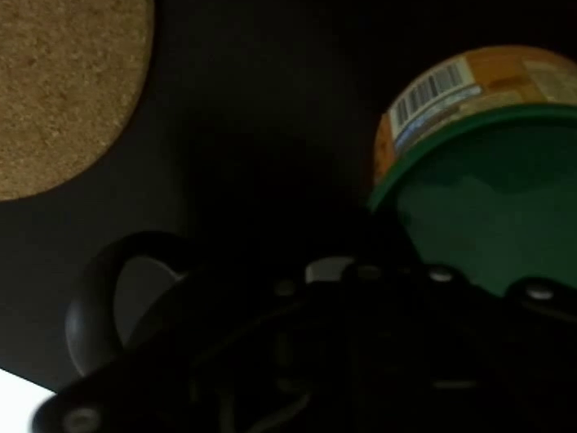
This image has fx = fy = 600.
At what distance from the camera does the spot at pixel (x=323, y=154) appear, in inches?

Maybe 9 in.

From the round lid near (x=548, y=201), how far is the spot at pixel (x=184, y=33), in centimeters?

approx 13 cm

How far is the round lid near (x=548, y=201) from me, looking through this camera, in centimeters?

Close to 17 cm.

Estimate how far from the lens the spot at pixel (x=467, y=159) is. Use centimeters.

Looks like 16 cm.

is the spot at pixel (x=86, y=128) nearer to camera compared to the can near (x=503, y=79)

No

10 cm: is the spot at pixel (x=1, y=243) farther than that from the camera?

Yes

